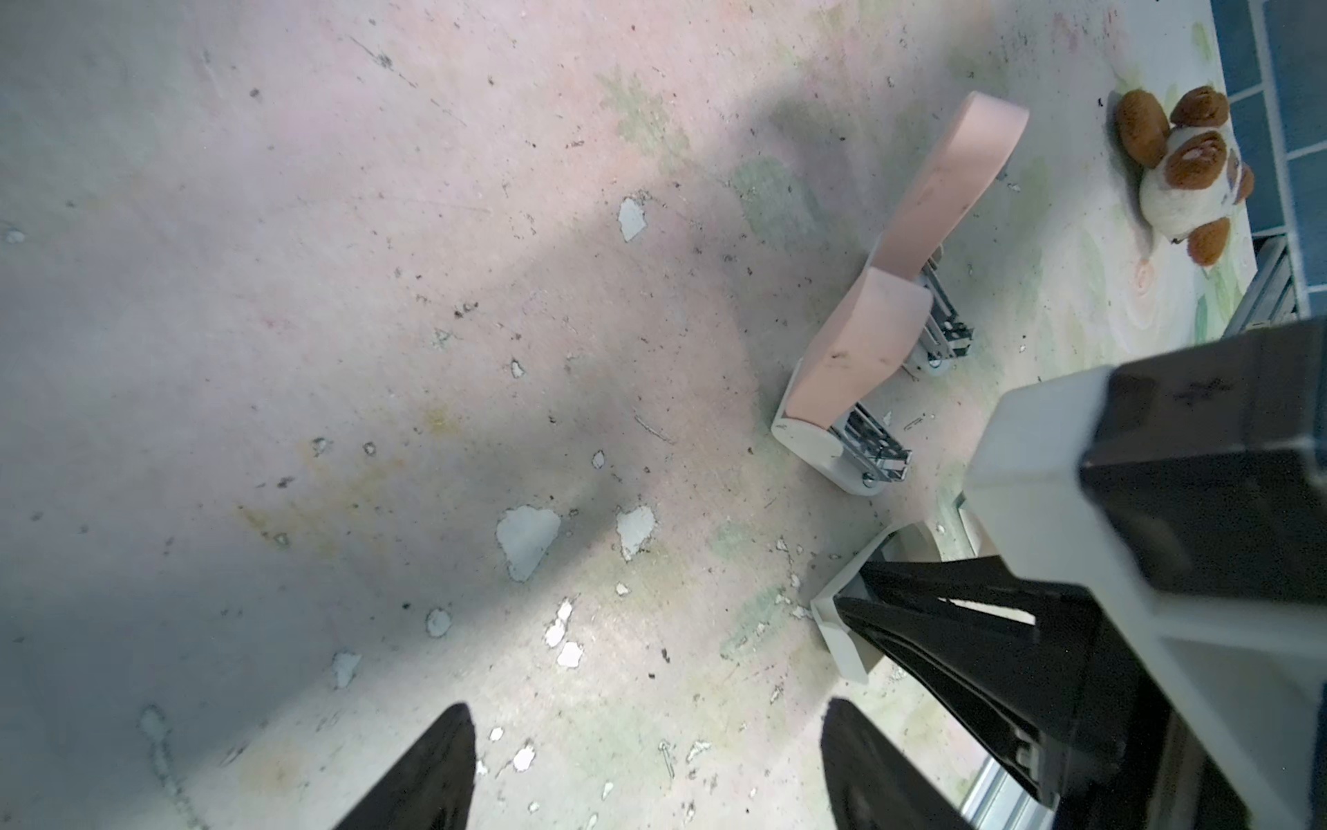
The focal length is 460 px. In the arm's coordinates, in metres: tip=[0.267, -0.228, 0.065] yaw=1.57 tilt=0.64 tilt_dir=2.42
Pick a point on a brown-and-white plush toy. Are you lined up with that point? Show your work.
Brown-and-white plush toy: at (1196, 185)
Spot straight below the gripper: (561, 629)
Error right in the picture ≈ 0.367 m
Error up in the picture ≈ 0.196 m
Picture right, in the arm's axes = (cos(yaw), sin(yaw)) = (cos(1.57), sin(1.57)) = (0.001, 1.000)
Picture up, in the arm's axes = (-sin(yaw), cos(yaw)) = (-1.000, 0.001)
Move = error right × picture right + error up × picture up = 0.367 × (0.001, 1.000) + 0.196 × (-1.000, 0.001) = (-0.196, 0.367) m
New position = tip + move = (0.267, -0.228) + (-0.196, 0.367) = (0.071, 0.139) m
Length of the move = √((-0.196)² + 0.367²) = 0.416 m
Lined up (within 0.02 m)? 0.416 ≥ 0.02, so no
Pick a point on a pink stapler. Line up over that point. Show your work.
Pink stapler: at (891, 326)
Spot straight below the gripper: (561, 629)
Error right in the picture ≈ 0.057 m
Error up in the picture ≈ 0.078 m
Picture right, in the arm's axes = (cos(yaw), sin(yaw)) = (cos(1.57), sin(1.57)) = (0.001, 1.000)
Picture up, in the arm's axes = (-sin(yaw), cos(yaw)) = (-1.000, 0.001)
Move = error right × picture right + error up × picture up = 0.057 × (0.001, 1.000) + 0.078 × (-1.000, 0.001) = (-0.078, 0.057) m
New position = tip + move = (0.267, -0.228) + (-0.078, 0.057) = (0.189, -0.171) m
Length of the move = √((-0.078)² + 0.057²) = 0.097 m
Lined up already (within 0.02 m)? 0.097 ≥ 0.02, so no
